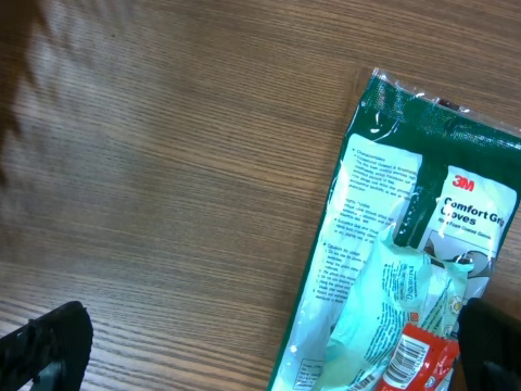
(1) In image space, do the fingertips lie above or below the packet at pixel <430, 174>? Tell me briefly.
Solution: In the frame, the fingertips are below the packet at pixel <430, 174>.
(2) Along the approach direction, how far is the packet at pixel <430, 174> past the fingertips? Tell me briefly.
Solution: Close to 153 mm.
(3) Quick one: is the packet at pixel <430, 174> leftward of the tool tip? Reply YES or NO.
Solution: NO
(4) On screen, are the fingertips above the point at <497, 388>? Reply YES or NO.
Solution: YES.
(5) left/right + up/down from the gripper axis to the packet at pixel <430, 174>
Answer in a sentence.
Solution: Move the gripper 107 mm to the right and 20 mm down.
